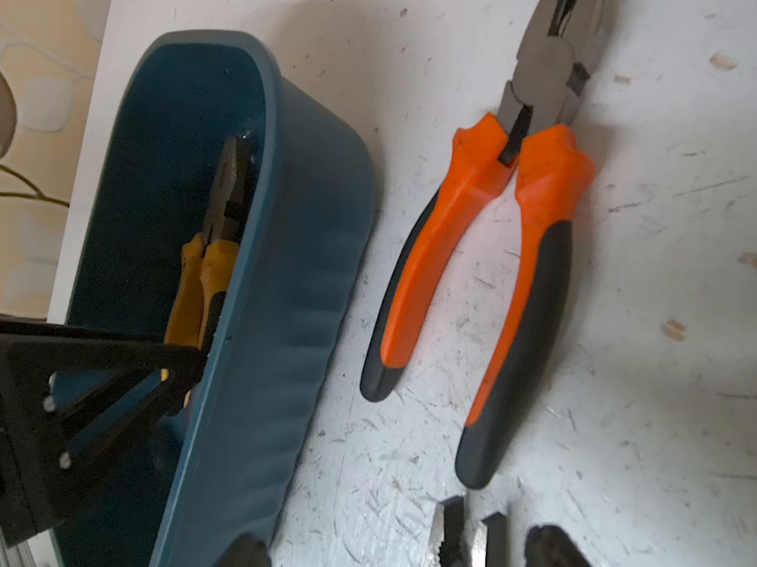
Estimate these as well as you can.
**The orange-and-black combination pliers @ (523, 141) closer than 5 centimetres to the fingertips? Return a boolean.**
false

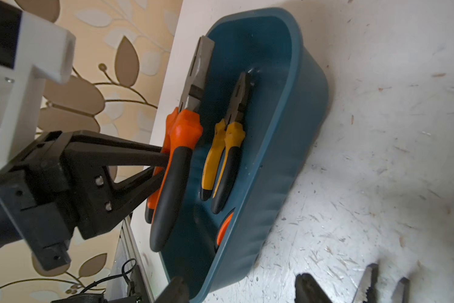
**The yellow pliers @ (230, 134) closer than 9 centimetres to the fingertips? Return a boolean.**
false

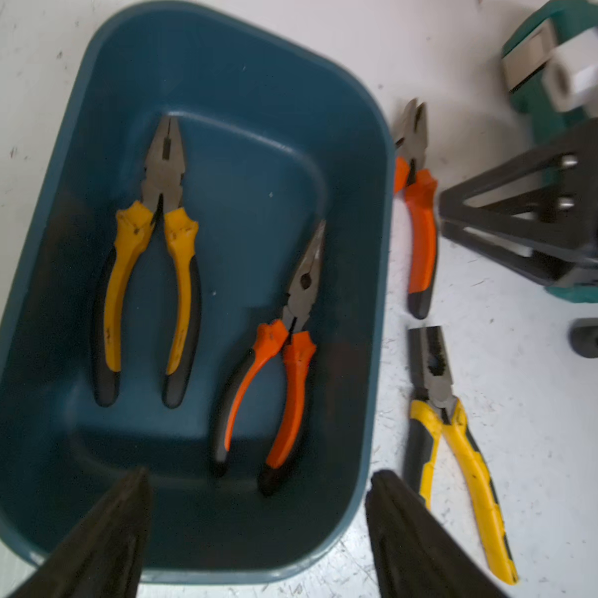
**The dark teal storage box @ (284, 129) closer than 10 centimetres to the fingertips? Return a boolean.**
false

